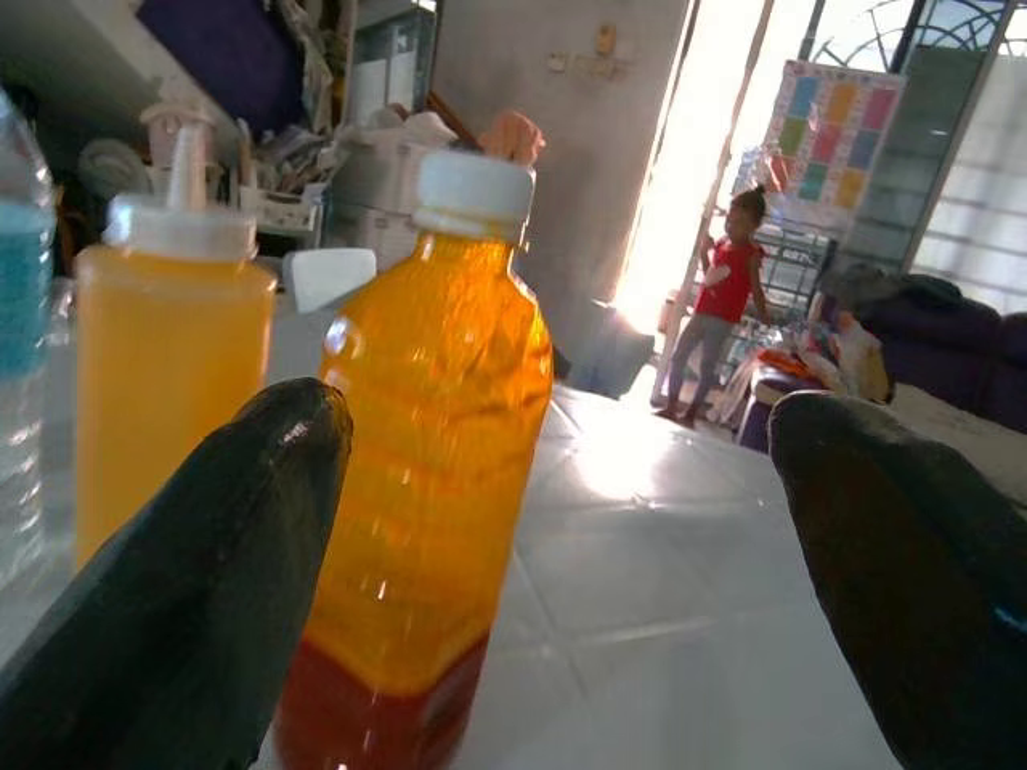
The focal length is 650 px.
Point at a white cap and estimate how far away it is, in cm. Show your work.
Position in the image: (472, 196)
Edge pixels: (418, 188), (529, 203)
Span in pixels = sqrt((529 - 418)^2 + (203 - 188)^2) = 112 px
Physical span ≈ 2.8 cm
Depth = focal length * physical span / span in pixels = 650 * 2.8 / 112 = 16.2 cm
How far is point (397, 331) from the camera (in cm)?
15.1
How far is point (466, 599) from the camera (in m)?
0.172
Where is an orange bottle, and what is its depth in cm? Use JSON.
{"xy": [437, 353], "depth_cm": 14.8}
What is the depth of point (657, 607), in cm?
33.6
